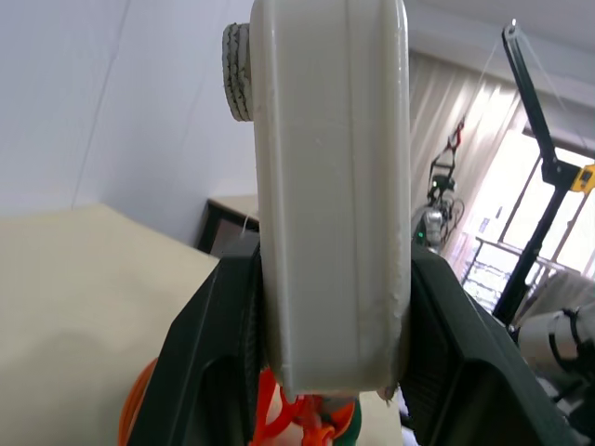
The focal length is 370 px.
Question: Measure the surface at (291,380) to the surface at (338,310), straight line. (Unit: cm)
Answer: approx. 1.7 centimeters

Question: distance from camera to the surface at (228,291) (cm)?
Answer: approx. 6.7 centimeters

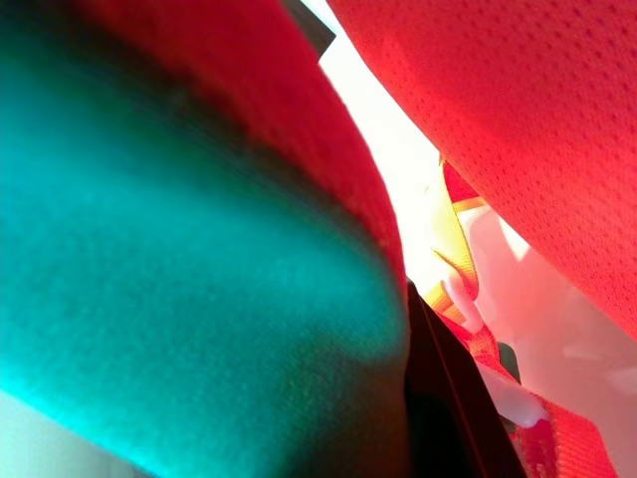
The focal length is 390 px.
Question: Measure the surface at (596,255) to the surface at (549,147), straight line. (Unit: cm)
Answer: approx. 3.1 centimeters

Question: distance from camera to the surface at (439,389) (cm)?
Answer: approx. 6.4 centimeters

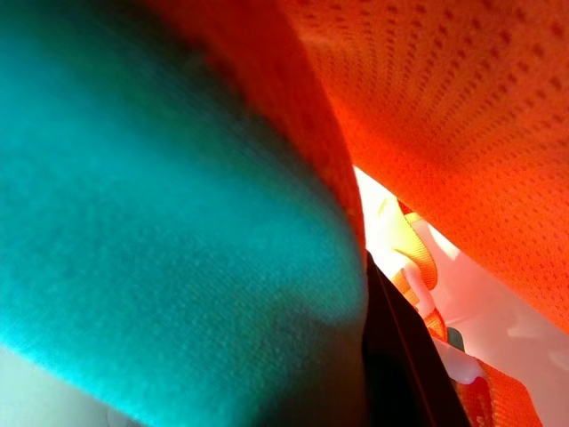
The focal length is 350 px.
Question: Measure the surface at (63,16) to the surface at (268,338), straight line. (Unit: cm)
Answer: approx. 5.0 centimeters

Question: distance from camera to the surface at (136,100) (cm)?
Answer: approx. 4.5 centimeters

